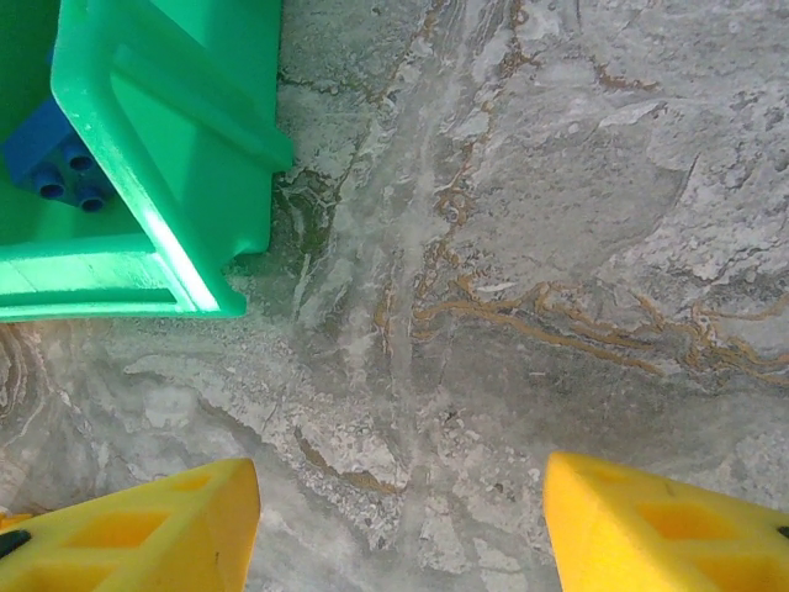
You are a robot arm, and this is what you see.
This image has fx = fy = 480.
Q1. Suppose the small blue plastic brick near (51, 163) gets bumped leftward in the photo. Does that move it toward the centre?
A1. no

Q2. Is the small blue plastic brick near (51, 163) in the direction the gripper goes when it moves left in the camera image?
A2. yes

